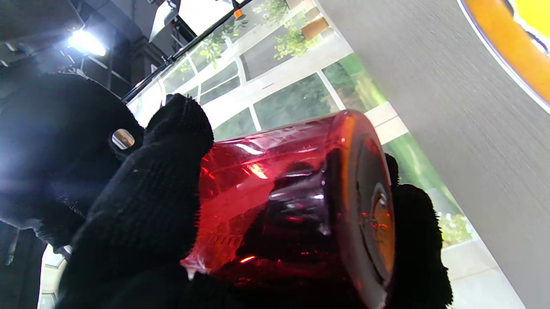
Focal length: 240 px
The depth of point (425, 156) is 43.4 cm.
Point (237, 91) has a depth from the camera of 76.2 cm.
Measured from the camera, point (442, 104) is 28.8 cm away.
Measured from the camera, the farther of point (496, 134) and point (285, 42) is point (285, 42).
